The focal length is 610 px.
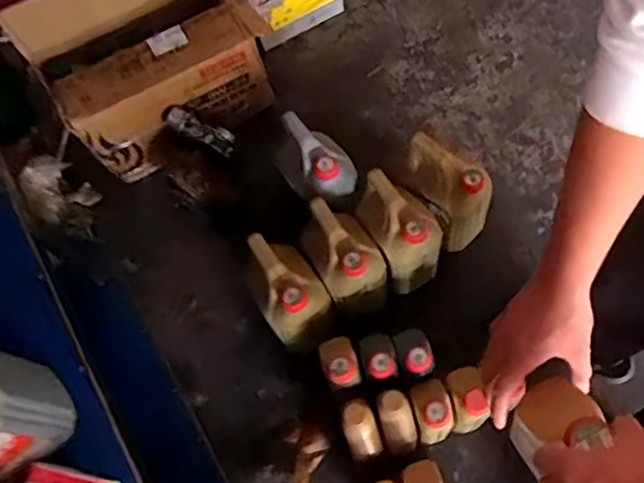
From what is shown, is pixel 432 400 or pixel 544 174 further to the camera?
pixel 544 174

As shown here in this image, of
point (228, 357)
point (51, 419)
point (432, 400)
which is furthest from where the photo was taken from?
point (228, 357)

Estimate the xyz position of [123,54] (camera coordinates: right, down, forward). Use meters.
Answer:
(-0.408, -0.391, 1.334)

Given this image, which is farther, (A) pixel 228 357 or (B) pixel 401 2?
(B) pixel 401 2

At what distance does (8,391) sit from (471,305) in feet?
2.756

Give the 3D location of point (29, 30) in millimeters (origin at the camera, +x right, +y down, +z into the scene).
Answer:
(-615, -451, 1387)

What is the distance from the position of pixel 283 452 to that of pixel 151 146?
763 millimetres

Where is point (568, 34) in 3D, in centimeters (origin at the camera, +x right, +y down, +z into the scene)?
(66.1, -55.6, 156.5)

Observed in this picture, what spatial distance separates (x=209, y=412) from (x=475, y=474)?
548mm

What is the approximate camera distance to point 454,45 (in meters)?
1.612

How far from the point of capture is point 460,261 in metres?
1.334

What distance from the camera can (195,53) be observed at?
134.2 centimetres

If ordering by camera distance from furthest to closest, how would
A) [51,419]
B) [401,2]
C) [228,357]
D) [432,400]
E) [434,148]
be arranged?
[401,2]
[228,357]
[434,148]
[432,400]
[51,419]

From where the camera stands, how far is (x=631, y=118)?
0.401m

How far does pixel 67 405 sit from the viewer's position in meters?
0.815

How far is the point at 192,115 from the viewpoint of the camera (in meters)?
1.424

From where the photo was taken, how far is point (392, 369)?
107.5 cm

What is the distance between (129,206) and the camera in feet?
5.017

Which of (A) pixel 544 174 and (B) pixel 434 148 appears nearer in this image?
(B) pixel 434 148

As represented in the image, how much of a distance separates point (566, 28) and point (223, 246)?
3.491 ft

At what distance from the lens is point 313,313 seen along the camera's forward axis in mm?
1134

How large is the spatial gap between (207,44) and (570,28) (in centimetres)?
95.0

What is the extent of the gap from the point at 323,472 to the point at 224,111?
850 millimetres
